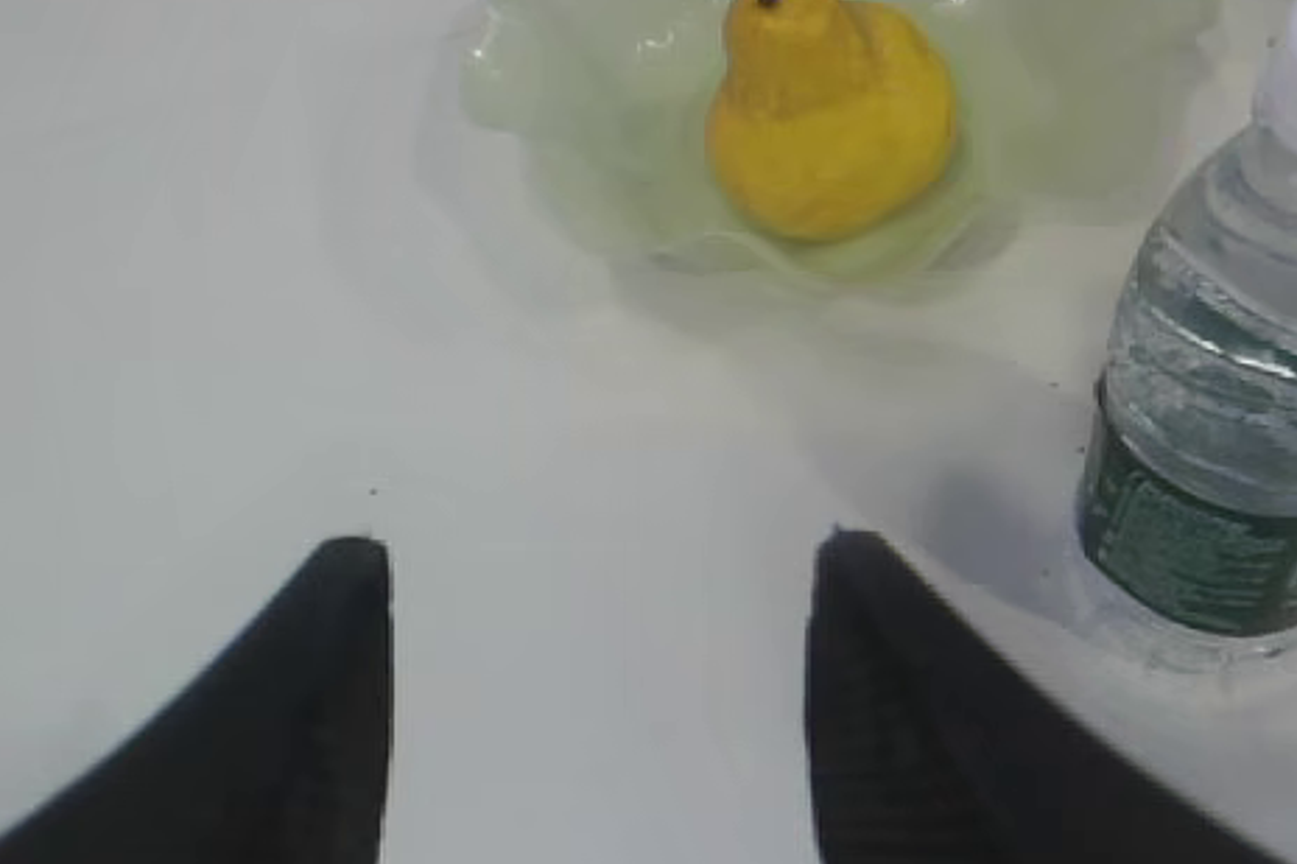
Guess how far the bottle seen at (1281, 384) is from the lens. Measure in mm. 247
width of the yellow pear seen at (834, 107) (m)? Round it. 0.07
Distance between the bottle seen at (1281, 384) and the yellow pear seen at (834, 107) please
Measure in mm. 162
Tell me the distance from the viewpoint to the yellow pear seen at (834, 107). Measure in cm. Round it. 39
